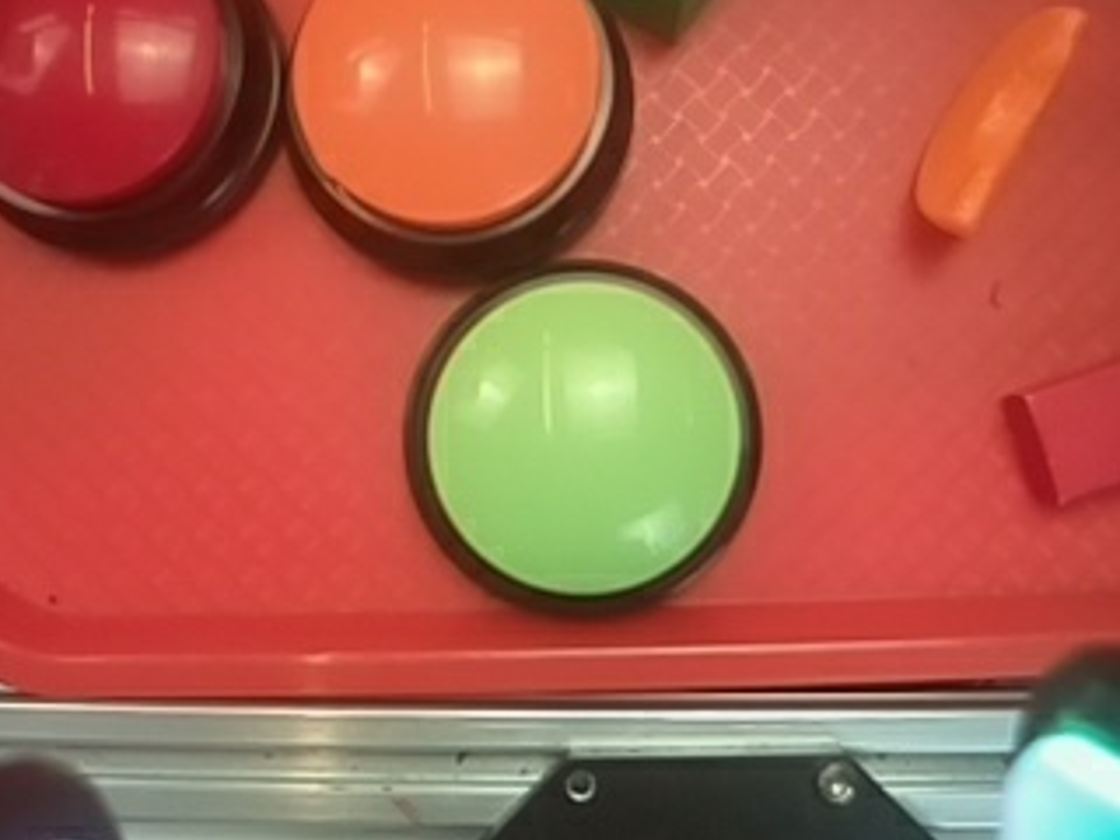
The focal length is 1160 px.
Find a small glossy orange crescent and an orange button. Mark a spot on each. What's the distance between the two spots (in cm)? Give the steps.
Small glossy orange crescent: at (995, 113), depth ~ 27.7 cm
Orange button: at (453, 82), depth ~ 26.4 cm
Offset in the image plane ~ 13.0 cm
Depth offset = 27.7 - 26.4 = 1.3 cm
Distance = sqrt(offset in the image plane**2 + depth offset**2) = sqrt(13.0**2 + 1.3**2) = 13.1 cm
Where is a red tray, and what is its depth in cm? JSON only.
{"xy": [229, 582], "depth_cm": 29.1}
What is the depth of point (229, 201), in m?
0.290
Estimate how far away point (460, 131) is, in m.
0.265
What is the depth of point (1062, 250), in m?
0.298
